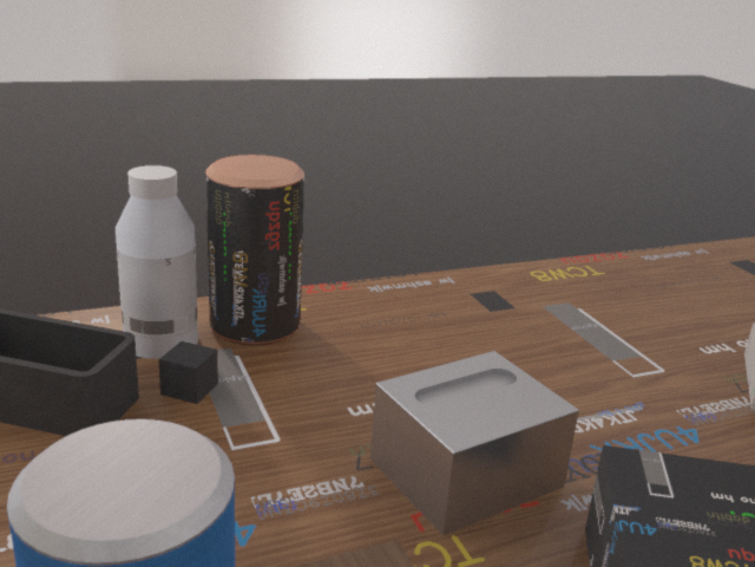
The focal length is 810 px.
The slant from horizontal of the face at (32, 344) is 90°.
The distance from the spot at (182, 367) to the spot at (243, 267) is 8 centimeters.
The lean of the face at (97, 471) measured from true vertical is 90°.
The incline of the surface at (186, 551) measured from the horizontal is 90°.
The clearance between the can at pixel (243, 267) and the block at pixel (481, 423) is 14 centimeters.
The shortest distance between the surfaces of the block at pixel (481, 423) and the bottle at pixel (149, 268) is 17 centimeters.
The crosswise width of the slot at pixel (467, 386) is 2 centimeters.
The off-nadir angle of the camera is 66°.
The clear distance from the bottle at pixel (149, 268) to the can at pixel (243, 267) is 1 centimeter.
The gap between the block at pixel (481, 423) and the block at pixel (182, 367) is 12 centimeters.
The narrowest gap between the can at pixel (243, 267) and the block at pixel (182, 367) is 5 centimeters.
